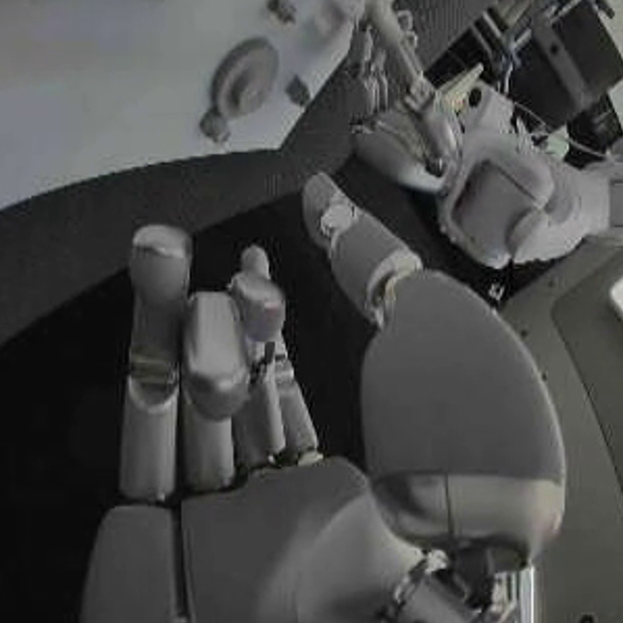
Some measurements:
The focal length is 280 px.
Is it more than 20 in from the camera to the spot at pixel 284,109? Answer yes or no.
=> no
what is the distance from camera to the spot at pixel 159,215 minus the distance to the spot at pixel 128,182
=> approx. 3.1 in
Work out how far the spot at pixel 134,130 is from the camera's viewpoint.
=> approx. 5.9 in
